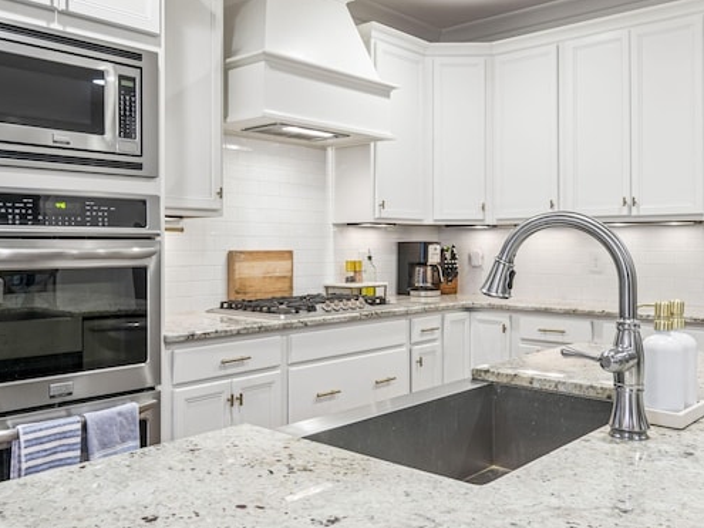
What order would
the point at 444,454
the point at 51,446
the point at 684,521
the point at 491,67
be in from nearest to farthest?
the point at 684,521
the point at 444,454
the point at 51,446
the point at 491,67

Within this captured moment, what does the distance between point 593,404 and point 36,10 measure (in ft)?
6.75

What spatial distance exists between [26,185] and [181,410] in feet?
3.49

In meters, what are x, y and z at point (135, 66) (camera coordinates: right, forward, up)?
(-0.79, 2.49, 0.73)

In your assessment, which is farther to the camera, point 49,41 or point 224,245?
point 224,245

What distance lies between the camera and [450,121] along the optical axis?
4600mm

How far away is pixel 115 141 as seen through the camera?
7.93 ft

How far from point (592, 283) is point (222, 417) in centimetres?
271

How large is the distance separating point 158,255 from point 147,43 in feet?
2.62

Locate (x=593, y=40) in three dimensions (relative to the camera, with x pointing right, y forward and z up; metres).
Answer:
(1.44, 4.20, 1.34)

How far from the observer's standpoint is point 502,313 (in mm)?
4253

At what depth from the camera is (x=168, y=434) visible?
2.66m

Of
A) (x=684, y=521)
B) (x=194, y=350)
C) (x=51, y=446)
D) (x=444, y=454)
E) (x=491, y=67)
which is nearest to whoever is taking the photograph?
(x=684, y=521)

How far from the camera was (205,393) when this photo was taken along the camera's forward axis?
2804mm

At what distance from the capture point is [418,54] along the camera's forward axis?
4.50 meters

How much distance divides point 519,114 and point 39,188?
3.19 meters

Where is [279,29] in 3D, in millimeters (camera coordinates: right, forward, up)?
(-361, 3409, 1169)

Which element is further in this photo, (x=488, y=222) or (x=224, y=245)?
(x=488, y=222)

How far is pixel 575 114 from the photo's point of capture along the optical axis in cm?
427

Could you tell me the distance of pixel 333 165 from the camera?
443cm

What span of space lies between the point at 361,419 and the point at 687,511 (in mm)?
646

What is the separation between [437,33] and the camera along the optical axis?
17.2 ft

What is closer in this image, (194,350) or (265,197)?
(194,350)
